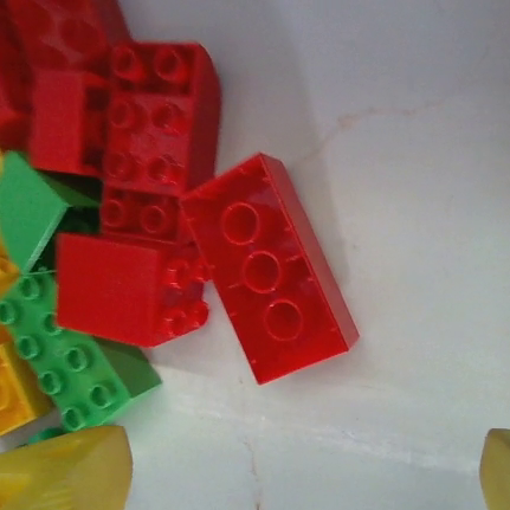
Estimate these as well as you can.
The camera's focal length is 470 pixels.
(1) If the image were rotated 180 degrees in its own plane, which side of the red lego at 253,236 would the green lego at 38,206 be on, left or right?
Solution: Right.
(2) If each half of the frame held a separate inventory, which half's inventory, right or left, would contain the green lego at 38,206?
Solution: Left.
